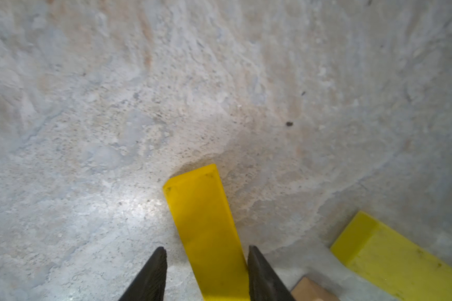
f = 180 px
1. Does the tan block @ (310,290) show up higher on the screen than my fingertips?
no
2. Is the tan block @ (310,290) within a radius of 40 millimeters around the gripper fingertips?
no
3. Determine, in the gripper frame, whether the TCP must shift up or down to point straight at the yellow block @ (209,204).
up
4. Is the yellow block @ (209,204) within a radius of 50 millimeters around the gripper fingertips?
yes
